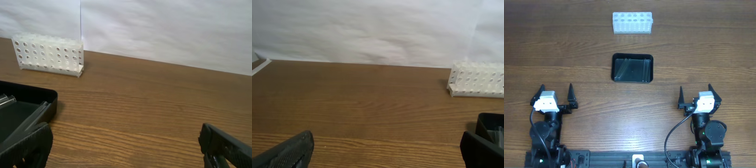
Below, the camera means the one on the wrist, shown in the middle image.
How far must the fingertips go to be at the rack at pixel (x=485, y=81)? 44.8 centimeters.
